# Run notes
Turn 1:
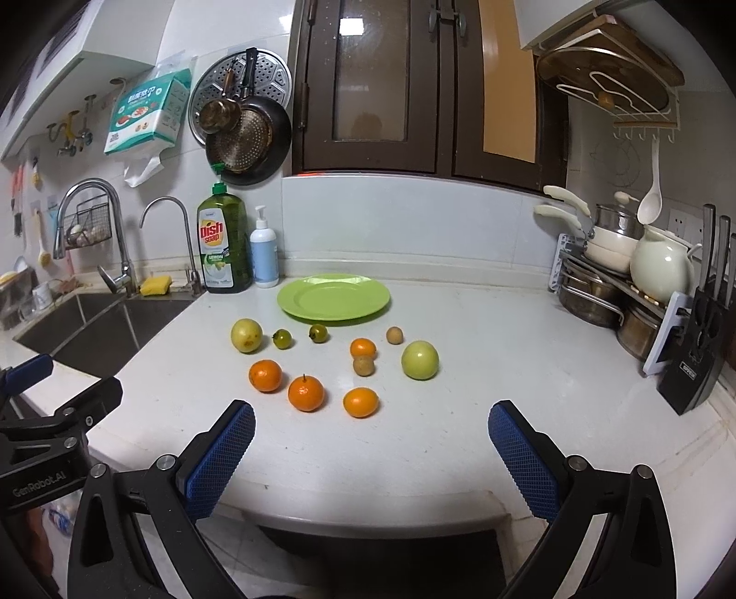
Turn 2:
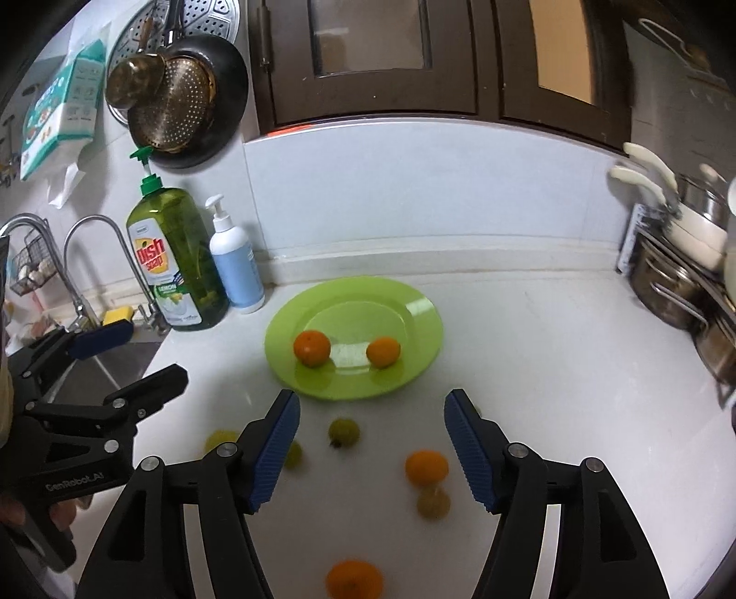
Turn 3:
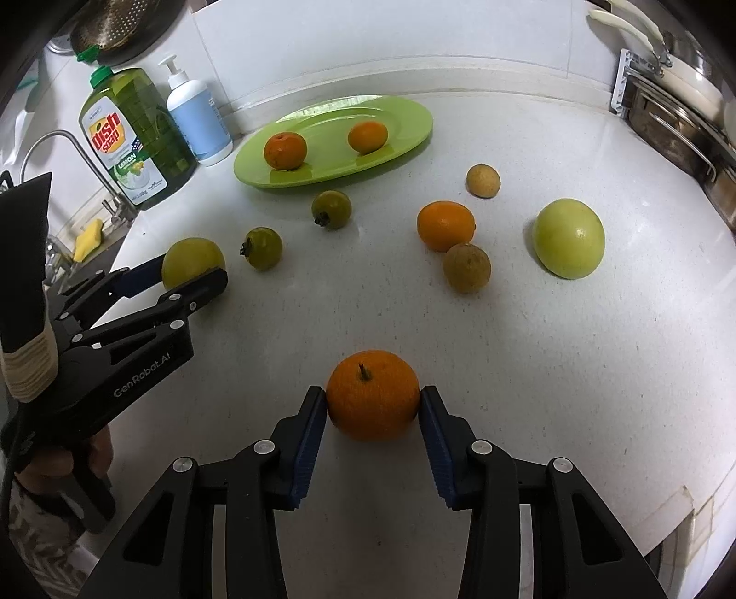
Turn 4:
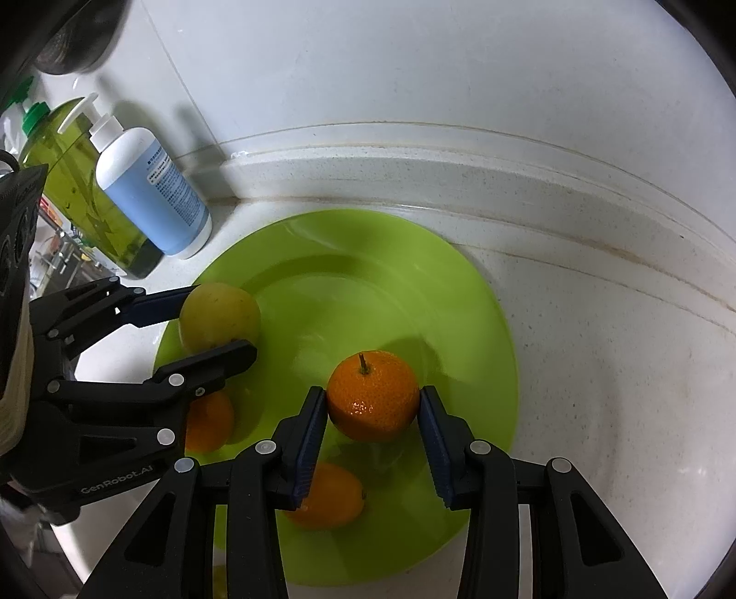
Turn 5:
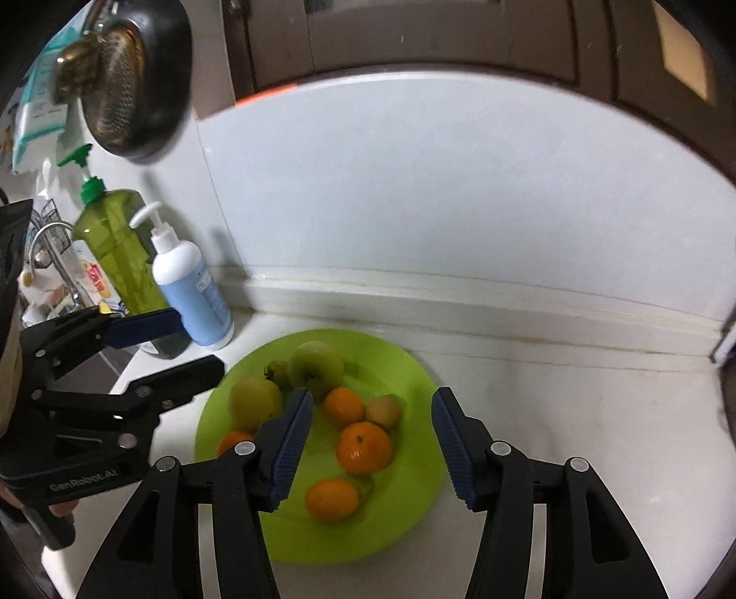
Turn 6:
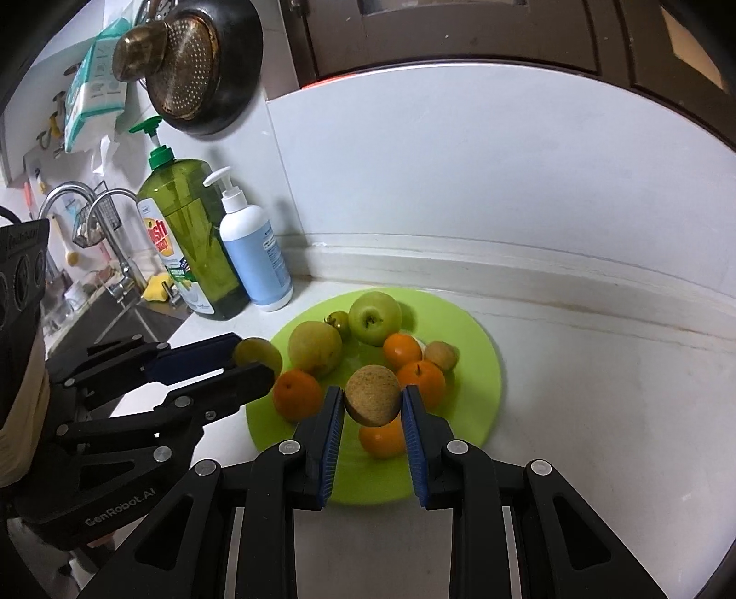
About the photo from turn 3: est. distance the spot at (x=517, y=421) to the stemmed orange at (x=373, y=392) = 0.076 m
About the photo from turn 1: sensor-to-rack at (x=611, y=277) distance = 0.449 m
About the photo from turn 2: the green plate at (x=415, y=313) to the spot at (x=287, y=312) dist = 0.174 m
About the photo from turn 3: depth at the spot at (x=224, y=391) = 0.151 m
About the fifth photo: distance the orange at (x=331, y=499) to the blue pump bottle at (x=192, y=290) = 0.234 m
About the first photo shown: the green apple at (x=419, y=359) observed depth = 0.344 m
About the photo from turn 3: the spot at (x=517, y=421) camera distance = 0.120 m
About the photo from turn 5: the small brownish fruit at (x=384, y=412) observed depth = 0.207 m
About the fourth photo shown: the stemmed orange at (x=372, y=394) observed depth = 0.103 m
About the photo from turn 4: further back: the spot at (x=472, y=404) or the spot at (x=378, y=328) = the spot at (x=378, y=328)
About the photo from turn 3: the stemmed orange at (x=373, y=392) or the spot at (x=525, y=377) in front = the stemmed orange at (x=373, y=392)
